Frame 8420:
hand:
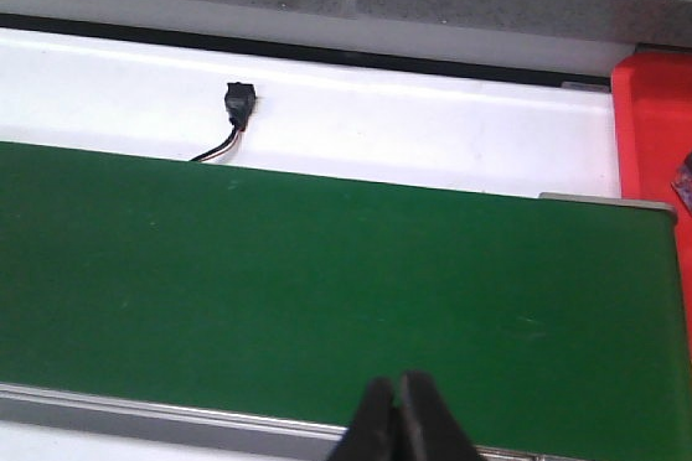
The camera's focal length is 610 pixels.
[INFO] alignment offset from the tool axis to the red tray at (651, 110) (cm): right by 19.8 and up by 0.9
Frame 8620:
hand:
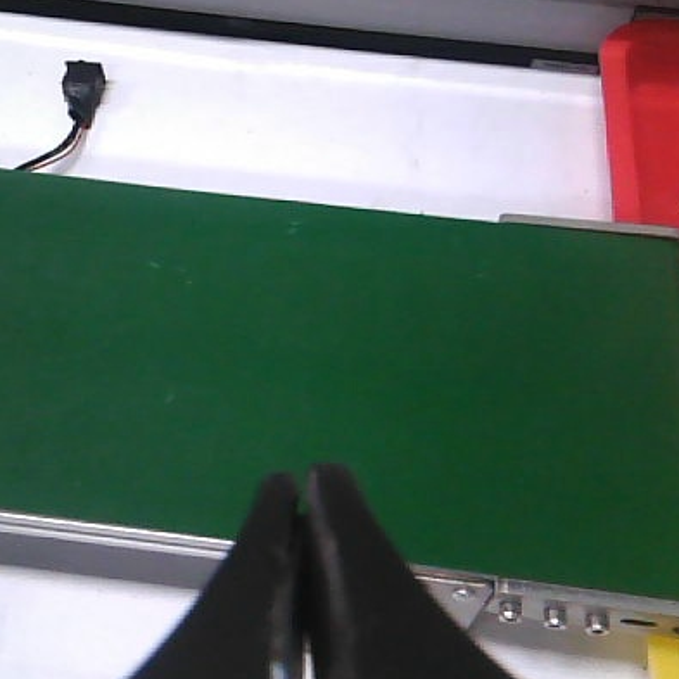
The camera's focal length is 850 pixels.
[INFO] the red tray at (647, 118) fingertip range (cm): 43.3
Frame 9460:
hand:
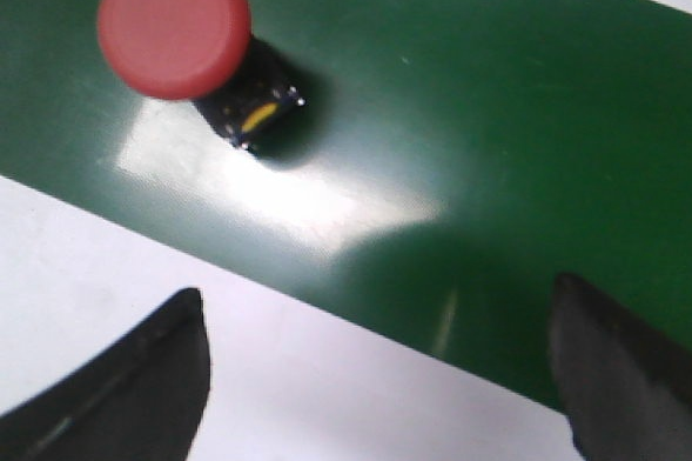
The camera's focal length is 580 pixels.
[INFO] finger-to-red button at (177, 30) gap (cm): 8.3
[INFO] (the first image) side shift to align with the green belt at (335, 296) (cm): left by 3.5
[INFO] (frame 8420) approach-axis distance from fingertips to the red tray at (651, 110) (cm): 39.8
